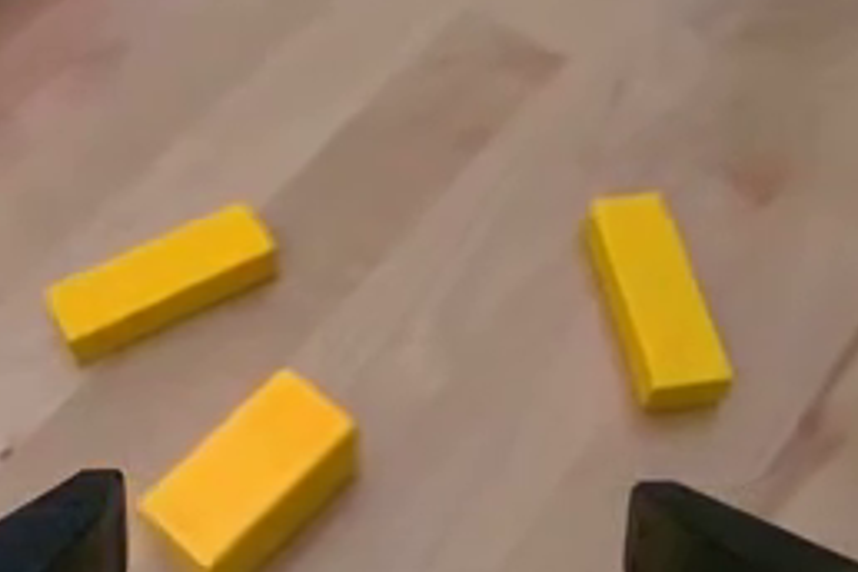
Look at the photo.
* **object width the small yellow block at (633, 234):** 3cm
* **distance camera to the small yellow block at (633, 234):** 35cm
